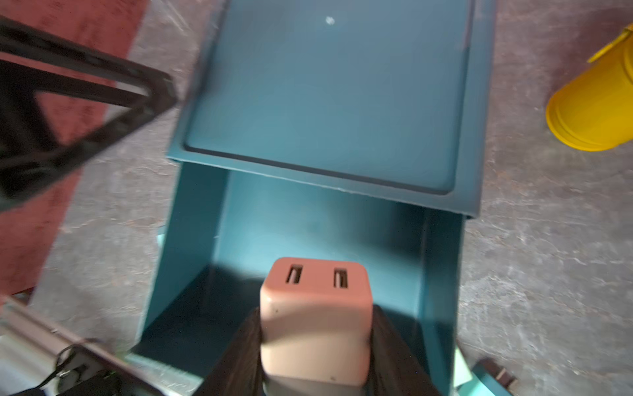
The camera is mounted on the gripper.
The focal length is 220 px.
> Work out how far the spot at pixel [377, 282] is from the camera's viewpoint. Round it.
approx. 17cm
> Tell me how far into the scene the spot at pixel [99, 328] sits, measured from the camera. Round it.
approx. 39cm
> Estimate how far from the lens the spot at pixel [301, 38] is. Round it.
approx. 15cm
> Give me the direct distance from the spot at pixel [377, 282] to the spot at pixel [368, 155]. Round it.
approx. 10cm
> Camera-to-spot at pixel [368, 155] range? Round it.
approx. 12cm
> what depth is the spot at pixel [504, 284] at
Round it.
approx. 28cm
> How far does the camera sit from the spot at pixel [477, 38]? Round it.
approx. 12cm
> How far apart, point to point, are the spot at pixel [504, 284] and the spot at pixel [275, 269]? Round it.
approx. 33cm
